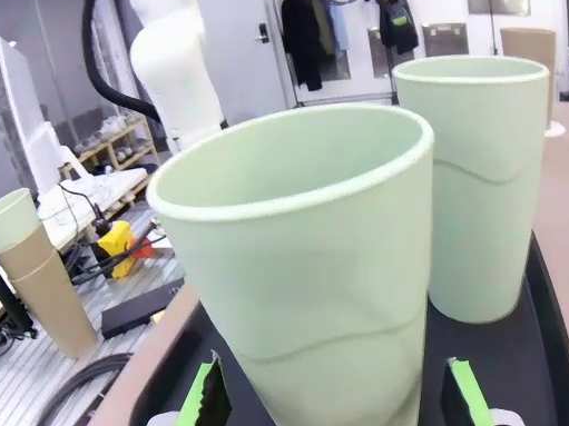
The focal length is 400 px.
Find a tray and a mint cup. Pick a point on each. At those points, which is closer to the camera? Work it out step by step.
Tray: pixel (520, 355), depth ≈ 22.4 cm
Mint cup: pixel (295, 215), depth ≈ 8.4 cm
Depths: 8.4 < 22.4
Closer: mint cup
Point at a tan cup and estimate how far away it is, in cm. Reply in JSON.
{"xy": [532, 43], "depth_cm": 45.9}
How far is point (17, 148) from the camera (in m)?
2.181
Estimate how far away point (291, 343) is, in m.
0.110
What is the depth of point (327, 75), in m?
3.626
